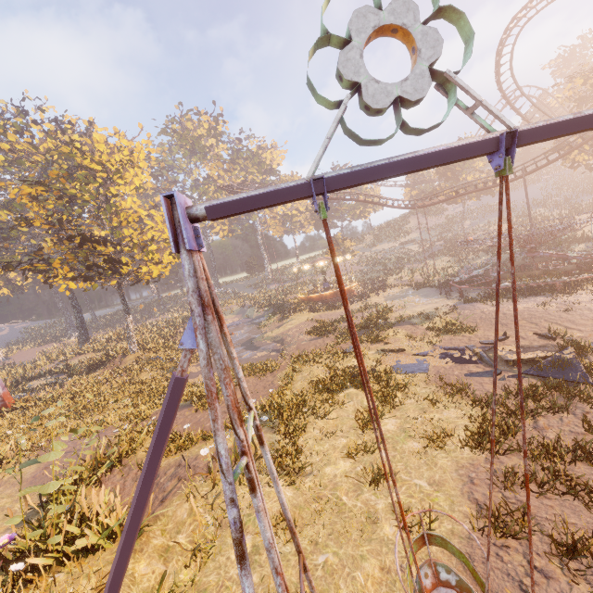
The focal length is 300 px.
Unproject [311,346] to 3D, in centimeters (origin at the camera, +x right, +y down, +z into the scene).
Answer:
(99, 321, 1917)

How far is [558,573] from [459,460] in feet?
9.05

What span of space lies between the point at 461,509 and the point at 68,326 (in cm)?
7076

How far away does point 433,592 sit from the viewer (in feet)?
14.4

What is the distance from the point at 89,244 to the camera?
22.1 meters

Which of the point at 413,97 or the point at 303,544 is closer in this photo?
the point at 413,97

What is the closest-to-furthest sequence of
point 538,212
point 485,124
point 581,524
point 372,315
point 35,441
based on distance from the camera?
point 485,124 < point 581,524 < point 35,441 < point 372,315 < point 538,212

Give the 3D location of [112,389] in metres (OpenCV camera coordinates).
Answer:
(-11.91, 6.03, 19.20)

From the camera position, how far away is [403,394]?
36.1ft

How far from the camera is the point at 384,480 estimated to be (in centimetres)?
721

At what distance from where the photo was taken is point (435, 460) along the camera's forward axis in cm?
747

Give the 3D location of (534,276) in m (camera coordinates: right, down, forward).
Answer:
(16.49, -1.38, 20.58)

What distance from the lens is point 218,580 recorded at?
5.64 meters

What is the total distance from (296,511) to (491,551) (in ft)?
12.4

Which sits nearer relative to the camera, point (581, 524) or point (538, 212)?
point (581, 524)

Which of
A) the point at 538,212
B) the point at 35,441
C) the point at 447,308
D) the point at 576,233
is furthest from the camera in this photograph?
the point at 538,212

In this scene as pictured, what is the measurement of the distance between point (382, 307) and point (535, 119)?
285ft

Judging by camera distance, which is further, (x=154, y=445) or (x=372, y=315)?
(x=372, y=315)

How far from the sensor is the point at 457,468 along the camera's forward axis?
7.05 metres

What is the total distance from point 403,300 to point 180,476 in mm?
23148

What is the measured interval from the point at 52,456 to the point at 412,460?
8003 millimetres

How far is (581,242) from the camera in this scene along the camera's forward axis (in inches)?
1186

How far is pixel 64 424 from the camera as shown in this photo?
644 inches
